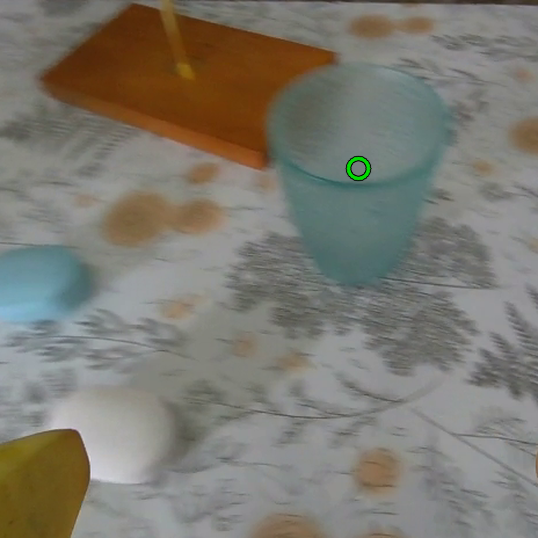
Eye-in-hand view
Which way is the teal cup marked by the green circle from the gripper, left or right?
right
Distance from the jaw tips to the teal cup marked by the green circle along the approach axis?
14.3 centimeters
